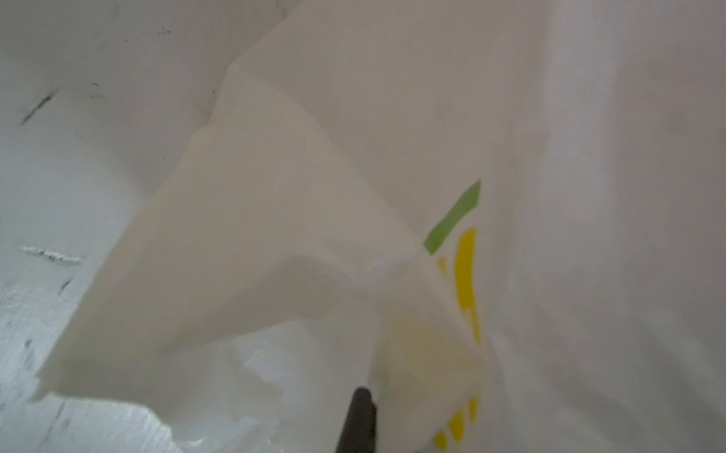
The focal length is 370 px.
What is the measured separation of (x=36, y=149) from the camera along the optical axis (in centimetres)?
11.7

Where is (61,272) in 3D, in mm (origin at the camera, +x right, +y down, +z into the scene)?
(-100, 14, 128)

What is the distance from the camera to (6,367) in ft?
0.42

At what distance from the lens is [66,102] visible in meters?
0.12

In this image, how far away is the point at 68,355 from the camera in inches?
5.36

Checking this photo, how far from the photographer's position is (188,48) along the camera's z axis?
12.6 cm

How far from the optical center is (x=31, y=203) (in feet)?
0.39

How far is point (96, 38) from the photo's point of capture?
0.12m

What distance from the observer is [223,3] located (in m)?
0.13

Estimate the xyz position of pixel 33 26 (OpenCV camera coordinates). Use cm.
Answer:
(-9.6, -5.5, 10.9)

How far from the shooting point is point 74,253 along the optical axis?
0.421ft

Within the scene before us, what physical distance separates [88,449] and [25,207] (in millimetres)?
89

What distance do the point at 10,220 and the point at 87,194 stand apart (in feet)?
0.07

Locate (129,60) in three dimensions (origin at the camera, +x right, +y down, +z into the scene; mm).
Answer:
(-76, -51, 120)

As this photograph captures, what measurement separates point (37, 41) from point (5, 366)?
98 mm

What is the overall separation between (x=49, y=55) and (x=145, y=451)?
141 mm

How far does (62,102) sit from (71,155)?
1.5 centimetres
